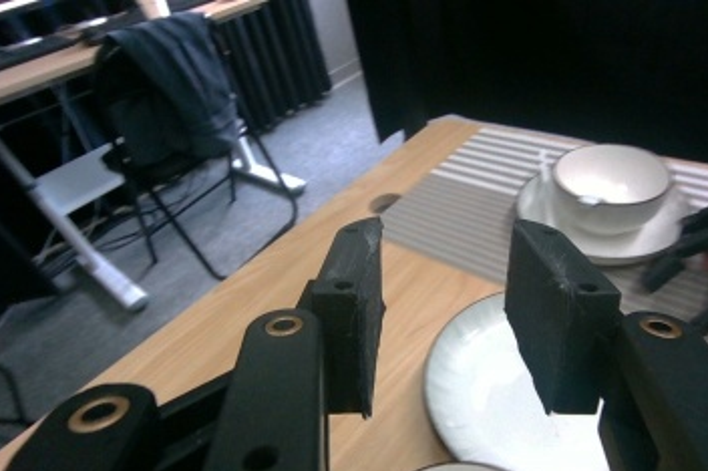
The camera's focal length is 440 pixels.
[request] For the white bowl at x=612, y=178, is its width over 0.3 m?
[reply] No.
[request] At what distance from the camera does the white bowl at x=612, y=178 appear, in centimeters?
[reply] Approx. 48.8 cm.
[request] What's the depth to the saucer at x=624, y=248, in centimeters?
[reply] Approx. 45.4 cm.
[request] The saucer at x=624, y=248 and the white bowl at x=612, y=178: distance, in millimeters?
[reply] Approx. 86 mm.
